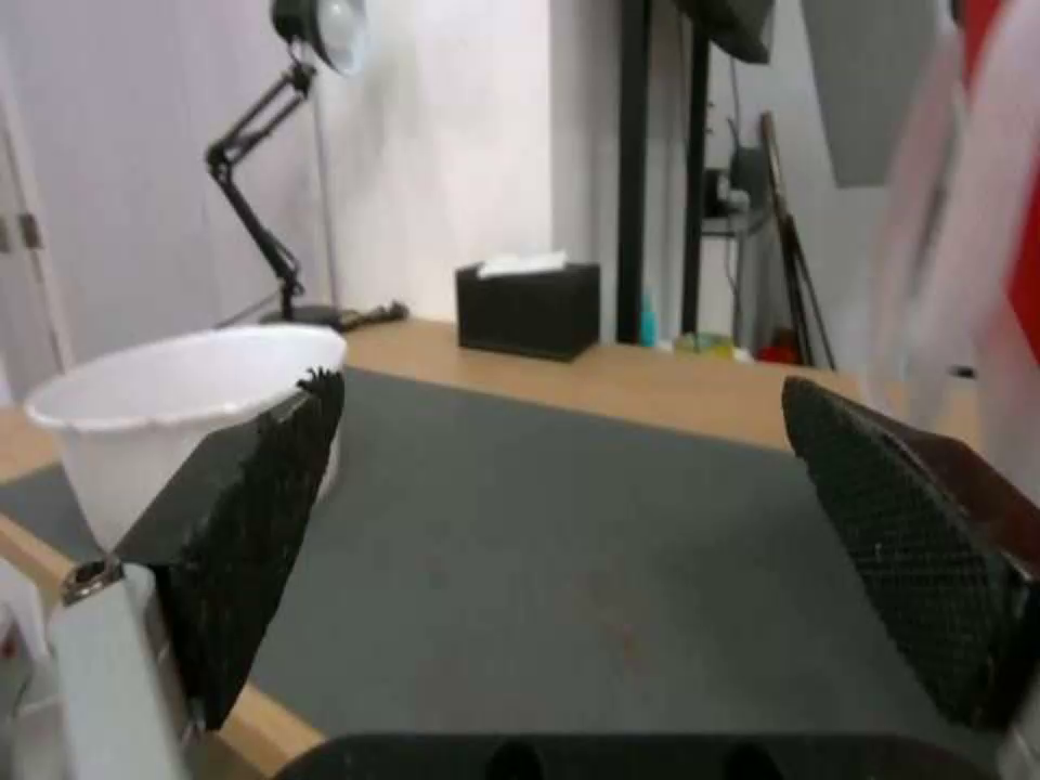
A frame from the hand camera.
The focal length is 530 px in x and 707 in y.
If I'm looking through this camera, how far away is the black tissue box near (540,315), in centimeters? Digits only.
77.7
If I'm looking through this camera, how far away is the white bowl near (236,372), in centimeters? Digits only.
53.5
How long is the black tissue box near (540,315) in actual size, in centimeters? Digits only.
22.4
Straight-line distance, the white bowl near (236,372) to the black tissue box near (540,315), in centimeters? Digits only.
40.4
